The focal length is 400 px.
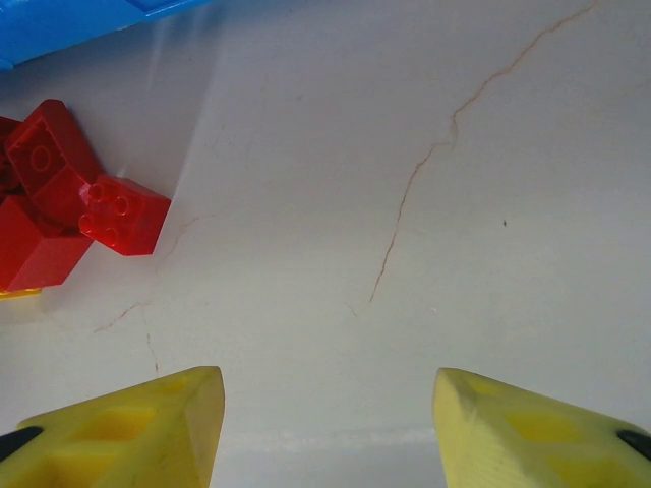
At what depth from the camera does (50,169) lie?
201mm

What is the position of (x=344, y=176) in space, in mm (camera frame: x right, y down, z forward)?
(9, -30, 181)

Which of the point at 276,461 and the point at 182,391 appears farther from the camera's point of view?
the point at 276,461

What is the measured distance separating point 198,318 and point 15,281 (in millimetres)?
93

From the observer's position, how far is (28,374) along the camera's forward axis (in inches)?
9.33

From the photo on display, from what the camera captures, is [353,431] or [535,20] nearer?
[535,20]

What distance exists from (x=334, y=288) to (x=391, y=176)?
2.21 inches

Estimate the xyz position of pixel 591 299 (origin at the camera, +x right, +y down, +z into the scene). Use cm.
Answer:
(10.4, 2.2, 15.4)

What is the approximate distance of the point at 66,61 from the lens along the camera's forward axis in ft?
0.73

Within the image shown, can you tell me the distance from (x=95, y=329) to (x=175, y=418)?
0.19 m

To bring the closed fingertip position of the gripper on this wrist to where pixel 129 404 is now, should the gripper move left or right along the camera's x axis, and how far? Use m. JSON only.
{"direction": "left", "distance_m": 0.037}

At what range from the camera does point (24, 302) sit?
0.24m

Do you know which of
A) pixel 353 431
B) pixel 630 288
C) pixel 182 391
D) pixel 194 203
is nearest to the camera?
pixel 182 391

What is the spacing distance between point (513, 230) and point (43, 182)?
226mm

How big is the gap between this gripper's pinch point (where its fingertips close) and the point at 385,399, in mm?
94

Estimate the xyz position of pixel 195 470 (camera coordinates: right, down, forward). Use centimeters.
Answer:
(-2.5, 4.4, 7.7)

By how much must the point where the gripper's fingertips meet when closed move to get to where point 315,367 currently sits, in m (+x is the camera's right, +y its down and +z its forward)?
(-0.005, 0.024, 0.092)

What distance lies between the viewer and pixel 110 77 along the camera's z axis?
21.6cm

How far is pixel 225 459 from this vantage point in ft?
0.66

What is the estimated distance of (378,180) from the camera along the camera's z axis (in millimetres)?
176

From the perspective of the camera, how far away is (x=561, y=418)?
6.9 centimetres

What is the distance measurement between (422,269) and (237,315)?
0.09 m

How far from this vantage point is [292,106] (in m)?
0.19

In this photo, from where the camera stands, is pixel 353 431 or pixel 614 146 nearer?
pixel 614 146

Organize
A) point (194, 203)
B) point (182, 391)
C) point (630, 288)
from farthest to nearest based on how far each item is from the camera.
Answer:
point (194, 203), point (630, 288), point (182, 391)

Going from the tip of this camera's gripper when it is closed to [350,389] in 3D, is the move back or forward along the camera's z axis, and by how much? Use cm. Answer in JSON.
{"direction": "forward", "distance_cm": 8.8}

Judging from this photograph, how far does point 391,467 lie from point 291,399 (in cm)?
5.4
